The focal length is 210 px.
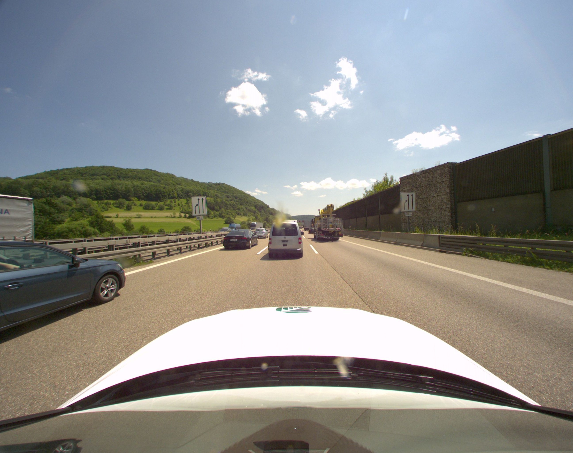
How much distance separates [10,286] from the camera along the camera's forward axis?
9.74 feet

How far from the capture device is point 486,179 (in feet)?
45.2

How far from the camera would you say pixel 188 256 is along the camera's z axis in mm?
11694

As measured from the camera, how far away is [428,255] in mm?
10489

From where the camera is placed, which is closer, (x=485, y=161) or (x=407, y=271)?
(x=407, y=271)

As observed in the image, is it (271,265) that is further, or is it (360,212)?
(360,212)

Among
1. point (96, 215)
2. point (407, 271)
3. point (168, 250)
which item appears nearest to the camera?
point (407, 271)

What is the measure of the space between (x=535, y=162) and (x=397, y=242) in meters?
8.72

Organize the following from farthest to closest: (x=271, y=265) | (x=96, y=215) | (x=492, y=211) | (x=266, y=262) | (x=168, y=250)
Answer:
1. (x=96, y=215)
2. (x=492, y=211)
3. (x=168, y=250)
4. (x=266, y=262)
5. (x=271, y=265)

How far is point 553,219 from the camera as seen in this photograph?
10.7 meters

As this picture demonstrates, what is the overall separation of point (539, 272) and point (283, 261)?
333 inches

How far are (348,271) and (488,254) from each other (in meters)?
7.12

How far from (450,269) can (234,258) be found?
880 centimetres

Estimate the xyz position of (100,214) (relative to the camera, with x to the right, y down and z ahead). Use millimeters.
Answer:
(-59644, -3384, 67451)

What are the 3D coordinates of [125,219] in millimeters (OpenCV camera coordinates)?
(-61380, -2201, 79800)

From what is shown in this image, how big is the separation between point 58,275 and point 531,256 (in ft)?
43.9

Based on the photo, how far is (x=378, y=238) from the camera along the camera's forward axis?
21406 mm

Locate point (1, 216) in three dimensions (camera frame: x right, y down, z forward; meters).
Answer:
(-18.45, -0.57, 13.68)

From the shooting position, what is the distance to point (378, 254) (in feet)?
37.2

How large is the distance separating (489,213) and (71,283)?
19.3m

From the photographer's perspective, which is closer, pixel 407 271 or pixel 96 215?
pixel 407 271

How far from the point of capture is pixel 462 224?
15.5m

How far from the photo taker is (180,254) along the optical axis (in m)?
13.3
